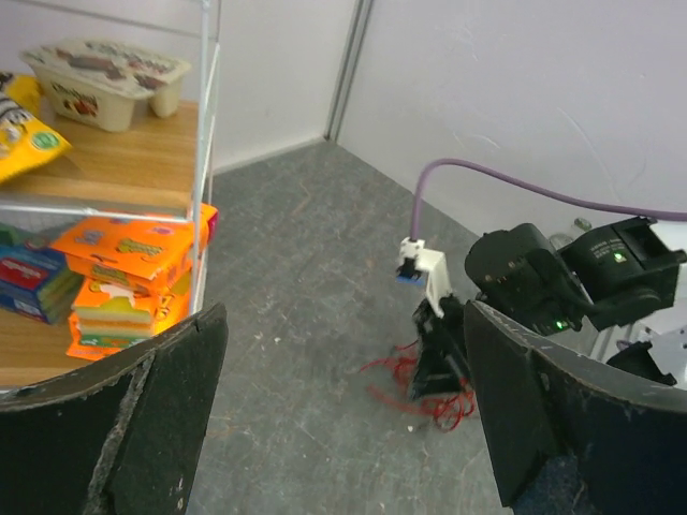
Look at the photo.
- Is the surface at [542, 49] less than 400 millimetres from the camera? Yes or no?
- no
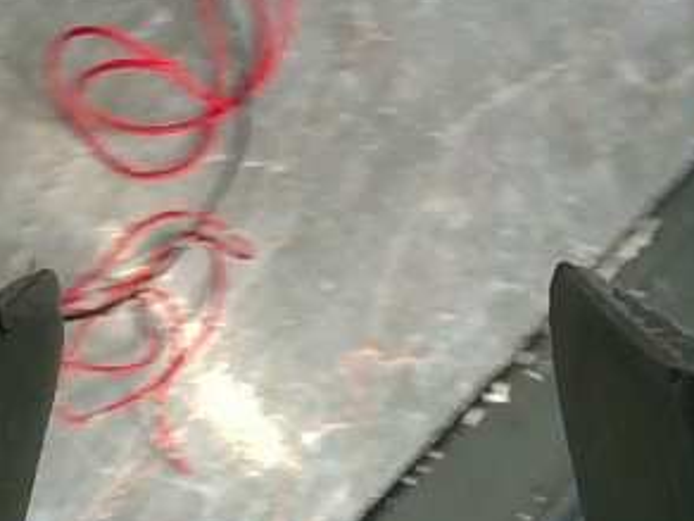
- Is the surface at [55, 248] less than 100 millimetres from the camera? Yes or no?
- no
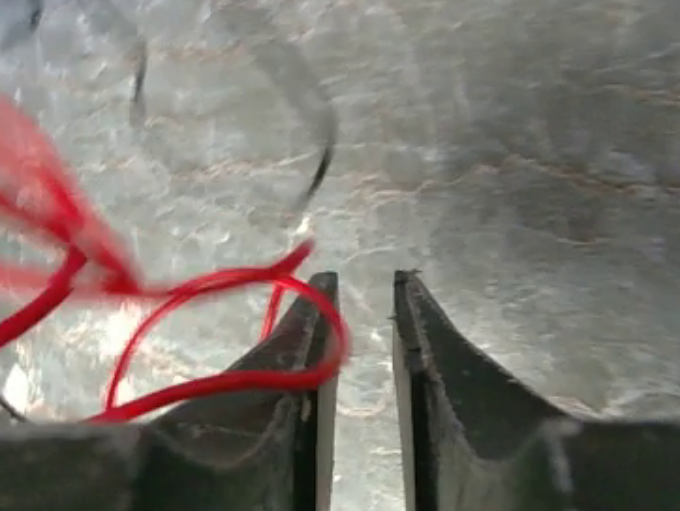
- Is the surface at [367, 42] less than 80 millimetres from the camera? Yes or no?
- no
